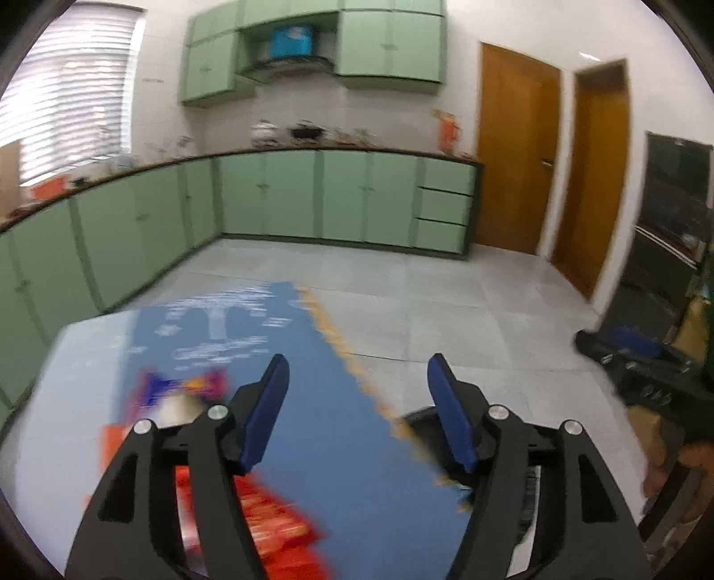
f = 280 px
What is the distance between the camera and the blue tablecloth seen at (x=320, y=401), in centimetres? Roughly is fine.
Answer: From where the picture was taken, the blue tablecloth seen at (x=320, y=401) is about 29 cm away.
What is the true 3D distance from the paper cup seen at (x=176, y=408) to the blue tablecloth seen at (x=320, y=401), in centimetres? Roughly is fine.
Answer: As the crow flies, the paper cup seen at (x=176, y=408) to the blue tablecloth seen at (x=320, y=401) is 16 cm.
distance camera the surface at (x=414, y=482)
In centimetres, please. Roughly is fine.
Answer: The surface at (x=414, y=482) sits 20 cm from the camera.
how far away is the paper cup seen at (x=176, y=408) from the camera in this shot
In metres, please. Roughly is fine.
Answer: The paper cup seen at (x=176, y=408) appears at a camera distance of 0.17 m.
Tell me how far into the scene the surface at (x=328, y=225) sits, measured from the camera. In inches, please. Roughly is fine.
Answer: The surface at (x=328, y=225) appears at a camera distance of 81 in.
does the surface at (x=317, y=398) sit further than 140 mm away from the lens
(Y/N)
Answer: Y
